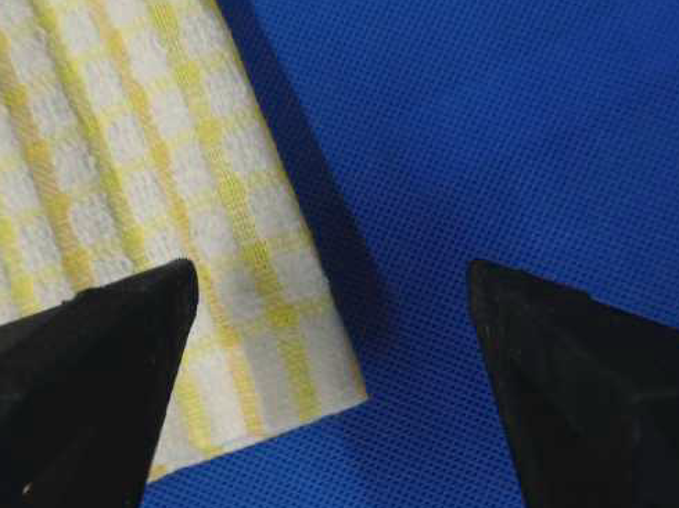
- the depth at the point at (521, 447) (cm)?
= 13.4
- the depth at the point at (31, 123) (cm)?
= 18.8
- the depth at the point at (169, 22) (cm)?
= 18.5
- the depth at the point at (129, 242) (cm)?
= 18.4
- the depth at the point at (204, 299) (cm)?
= 17.7
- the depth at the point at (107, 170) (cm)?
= 18.6
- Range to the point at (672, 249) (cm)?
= 18.1
